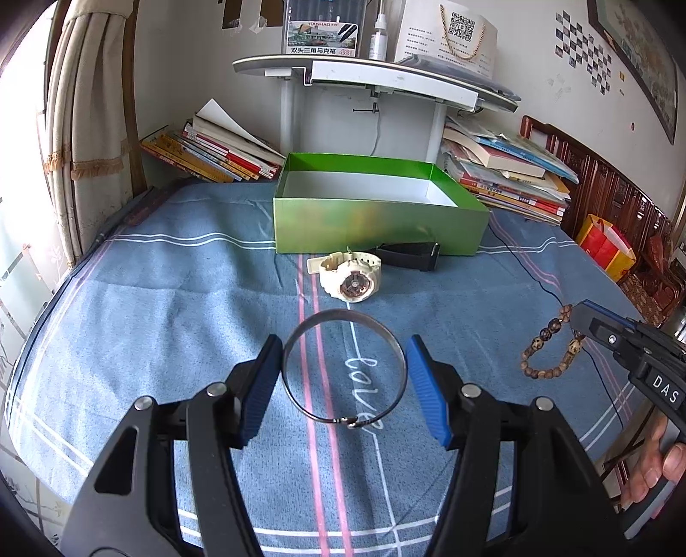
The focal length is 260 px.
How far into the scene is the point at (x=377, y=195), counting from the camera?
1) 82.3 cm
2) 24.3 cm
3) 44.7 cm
3) 44.7 cm
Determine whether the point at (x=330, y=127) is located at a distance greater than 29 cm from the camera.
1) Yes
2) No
1) Yes
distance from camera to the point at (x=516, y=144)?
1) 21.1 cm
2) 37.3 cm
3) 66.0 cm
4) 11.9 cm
2) 37.3 cm
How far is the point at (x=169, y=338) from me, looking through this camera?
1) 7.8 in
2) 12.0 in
1) 7.8 in
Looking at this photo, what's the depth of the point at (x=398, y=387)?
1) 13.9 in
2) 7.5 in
2) 7.5 in
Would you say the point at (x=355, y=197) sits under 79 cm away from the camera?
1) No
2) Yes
2) Yes
